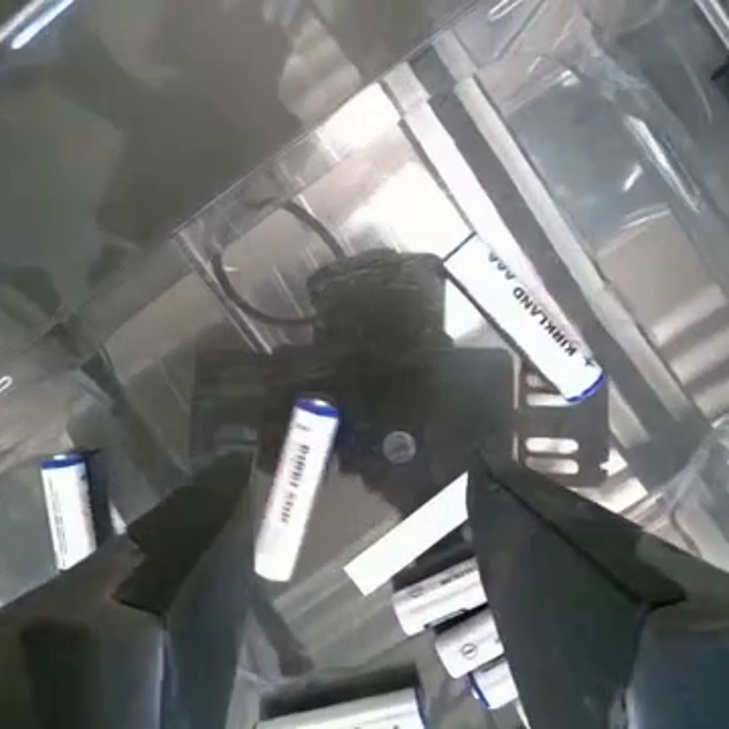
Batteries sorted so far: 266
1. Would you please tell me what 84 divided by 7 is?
84 divided by 7 is 12.
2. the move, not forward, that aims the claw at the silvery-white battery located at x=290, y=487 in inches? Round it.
0 left / 1 down
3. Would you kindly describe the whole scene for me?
Several white batteries, some with blue ends, are scattered around a dark object on a shiny, see-through surface. The dark jaws of a gripper reach in from the bottom of the view.
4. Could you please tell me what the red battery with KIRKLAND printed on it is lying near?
The battery with KIRKLAND printed on it is actually white with a blue end, not red, and it lies near the dark object in the middle.
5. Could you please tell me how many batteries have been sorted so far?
So far, 266 batteries have been sorted.
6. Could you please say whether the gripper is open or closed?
It is open.
